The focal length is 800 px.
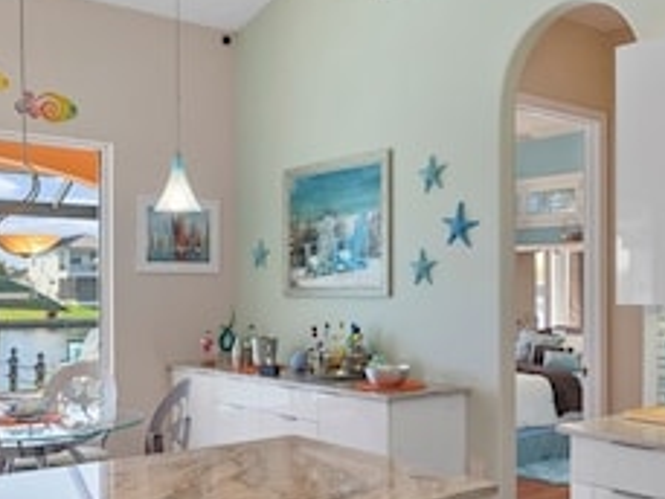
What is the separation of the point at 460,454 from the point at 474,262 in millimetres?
1006

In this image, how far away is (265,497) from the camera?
2.02m

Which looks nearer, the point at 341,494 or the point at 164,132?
the point at 341,494

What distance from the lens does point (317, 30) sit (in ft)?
17.5

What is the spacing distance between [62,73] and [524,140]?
4.82 meters

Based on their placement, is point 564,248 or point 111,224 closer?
point 111,224

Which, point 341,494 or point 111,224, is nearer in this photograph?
point 341,494

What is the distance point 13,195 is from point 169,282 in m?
1.16

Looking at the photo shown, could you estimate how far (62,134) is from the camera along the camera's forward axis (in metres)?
5.39

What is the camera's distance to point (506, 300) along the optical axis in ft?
13.2

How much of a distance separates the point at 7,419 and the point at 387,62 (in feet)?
9.28

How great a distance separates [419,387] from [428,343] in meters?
0.31

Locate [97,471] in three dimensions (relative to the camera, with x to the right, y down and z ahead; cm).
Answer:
(-67, 65, 234)

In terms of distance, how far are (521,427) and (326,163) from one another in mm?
2620

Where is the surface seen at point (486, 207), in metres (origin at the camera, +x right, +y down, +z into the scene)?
(0.80, -0.21, 4.10)

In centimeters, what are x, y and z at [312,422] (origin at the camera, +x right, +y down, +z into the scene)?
(-10, 96, 439)

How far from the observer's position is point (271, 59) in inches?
227

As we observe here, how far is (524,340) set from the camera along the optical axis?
814 cm

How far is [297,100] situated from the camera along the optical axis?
5.51 meters

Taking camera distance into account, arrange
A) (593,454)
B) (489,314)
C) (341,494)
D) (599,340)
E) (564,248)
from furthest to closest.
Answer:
(564,248) → (599,340) → (489,314) → (593,454) → (341,494)

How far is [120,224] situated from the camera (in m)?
5.57

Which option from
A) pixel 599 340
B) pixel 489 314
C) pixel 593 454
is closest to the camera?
pixel 593 454

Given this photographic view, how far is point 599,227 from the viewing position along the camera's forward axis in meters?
5.22
